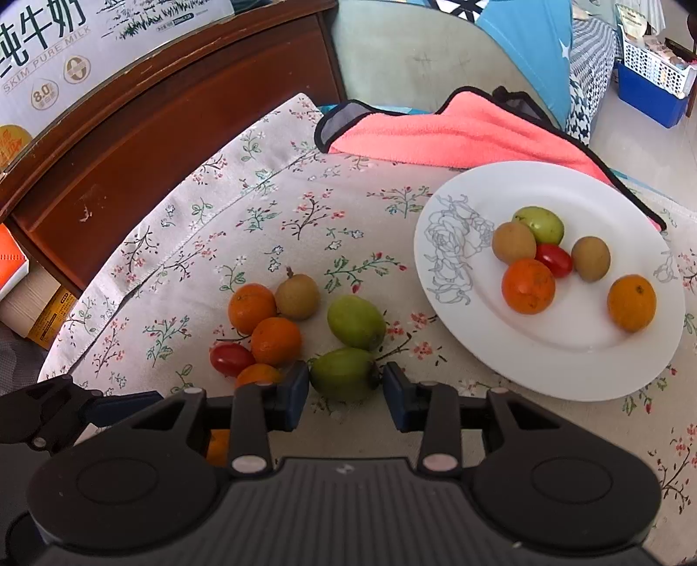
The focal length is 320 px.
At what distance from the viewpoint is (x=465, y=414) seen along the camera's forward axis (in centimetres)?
8.7

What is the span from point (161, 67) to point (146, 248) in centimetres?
18.5

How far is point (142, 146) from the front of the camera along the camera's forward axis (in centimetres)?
25.8

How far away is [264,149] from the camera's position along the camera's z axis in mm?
331

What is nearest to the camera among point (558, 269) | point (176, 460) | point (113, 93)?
point (176, 460)

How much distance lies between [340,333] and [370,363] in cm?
3.7

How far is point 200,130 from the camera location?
0.977 ft

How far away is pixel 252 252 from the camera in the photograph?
253 millimetres

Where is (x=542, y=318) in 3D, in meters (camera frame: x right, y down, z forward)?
(0.115, 0.015, 0.163)

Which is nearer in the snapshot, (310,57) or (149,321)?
(149,321)

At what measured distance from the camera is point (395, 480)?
52mm

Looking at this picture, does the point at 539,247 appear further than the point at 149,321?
No

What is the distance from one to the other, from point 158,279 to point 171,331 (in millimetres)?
74

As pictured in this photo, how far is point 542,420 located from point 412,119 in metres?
0.276

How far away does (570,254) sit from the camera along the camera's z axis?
184mm

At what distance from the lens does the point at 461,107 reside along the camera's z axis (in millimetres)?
268

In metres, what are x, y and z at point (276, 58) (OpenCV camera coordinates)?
(-0.082, -0.287, 0.316)

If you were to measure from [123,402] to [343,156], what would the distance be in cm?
29.6

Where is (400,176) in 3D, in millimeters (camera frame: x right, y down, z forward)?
(52, -105, 277)

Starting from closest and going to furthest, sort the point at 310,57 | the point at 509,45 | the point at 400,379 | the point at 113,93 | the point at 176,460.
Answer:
the point at 176,460, the point at 400,379, the point at 113,93, the point at 509,45, the point at 310,57

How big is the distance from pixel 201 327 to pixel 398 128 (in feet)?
0.791

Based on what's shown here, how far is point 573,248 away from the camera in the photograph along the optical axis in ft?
0.560
